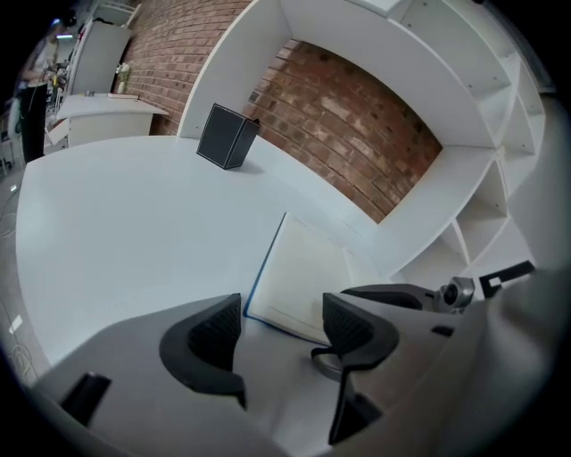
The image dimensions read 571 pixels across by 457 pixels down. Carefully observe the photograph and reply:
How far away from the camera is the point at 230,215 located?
0.597 feet

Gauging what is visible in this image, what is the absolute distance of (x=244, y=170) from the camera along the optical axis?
0.326m

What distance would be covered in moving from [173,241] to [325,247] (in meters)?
0.243

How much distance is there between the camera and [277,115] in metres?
0.457

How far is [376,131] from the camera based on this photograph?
39.5 centimetres

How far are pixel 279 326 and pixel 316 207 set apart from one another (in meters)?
0.374

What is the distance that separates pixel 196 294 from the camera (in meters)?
0.092

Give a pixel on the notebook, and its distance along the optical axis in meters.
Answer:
(303, 272), 0.177 meters

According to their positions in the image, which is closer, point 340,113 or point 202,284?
point 202,284

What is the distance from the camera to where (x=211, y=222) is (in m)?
0.154

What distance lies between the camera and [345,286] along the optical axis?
0.200 metres

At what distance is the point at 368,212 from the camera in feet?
1.796

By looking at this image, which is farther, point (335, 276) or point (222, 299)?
point (335, 276)

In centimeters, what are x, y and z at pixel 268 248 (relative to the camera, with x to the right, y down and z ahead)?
(-2.1, 2.6, 17.7)

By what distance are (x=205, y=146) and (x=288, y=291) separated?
1.076 ft

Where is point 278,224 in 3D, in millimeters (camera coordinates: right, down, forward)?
(-10, -7, 233)

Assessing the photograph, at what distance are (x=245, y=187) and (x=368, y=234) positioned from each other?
50.1 cm

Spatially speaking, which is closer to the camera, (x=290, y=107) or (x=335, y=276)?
(x=335, y=276)
